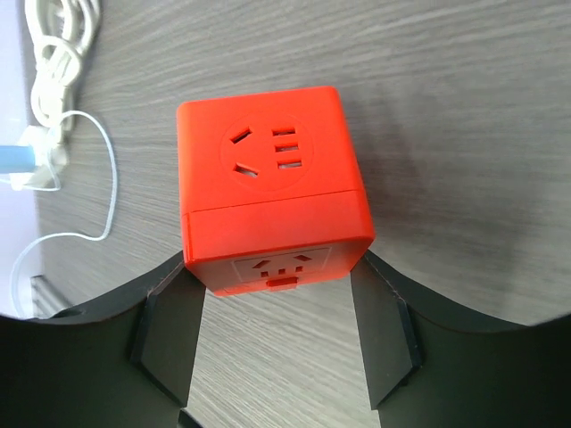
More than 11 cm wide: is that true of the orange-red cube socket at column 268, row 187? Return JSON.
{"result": false}
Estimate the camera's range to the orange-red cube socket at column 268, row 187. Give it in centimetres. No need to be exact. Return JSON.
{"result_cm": 11}
